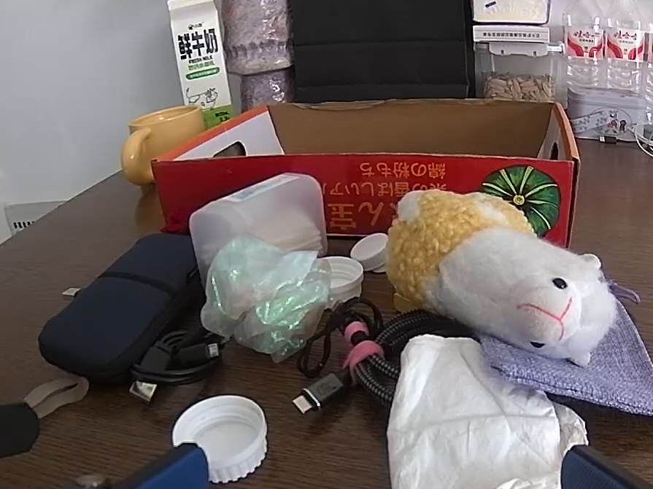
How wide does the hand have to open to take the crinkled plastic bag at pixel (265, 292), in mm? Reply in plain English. From the image, the width of the crinkled plastic bag at pixel (265, 292) is estimated at 59 mm.
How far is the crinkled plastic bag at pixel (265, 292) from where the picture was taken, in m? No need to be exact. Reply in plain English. Looking through the camera, the crinkled plastic bag at pixel (265, 292) is about 0.25 m away.
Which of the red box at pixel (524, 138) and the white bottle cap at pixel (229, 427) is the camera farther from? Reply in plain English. For the red box at pixel (524, 138) versus the white bottle cap at pixel (229, 427), the deeper object is the red box.
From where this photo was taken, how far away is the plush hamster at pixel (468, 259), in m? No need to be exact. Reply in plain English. The plush hamster at pixel (468, 259) is at a depth of 0.23 m.
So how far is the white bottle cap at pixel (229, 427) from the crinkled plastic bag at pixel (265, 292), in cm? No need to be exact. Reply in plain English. Taking depth into account, the white bottle cap at pixel (229, 427) and the crinkled plastic bag at pixel (265, 292) are 7 cm apart.
